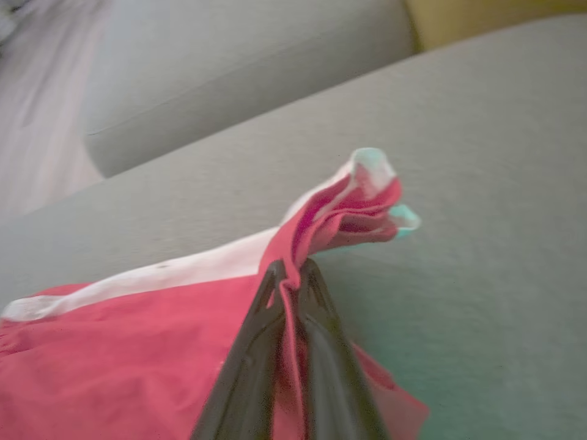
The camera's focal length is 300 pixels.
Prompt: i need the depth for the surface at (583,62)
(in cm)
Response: That's 22.8 cm.

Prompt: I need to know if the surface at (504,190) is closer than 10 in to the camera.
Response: yes

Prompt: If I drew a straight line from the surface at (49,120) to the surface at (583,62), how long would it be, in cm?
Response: Approximately 183.0 cm.

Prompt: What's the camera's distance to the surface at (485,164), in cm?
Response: 20.2 cm from the camera.

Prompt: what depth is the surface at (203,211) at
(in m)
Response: The depth is 0.257 m.

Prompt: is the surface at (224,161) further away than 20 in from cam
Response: no

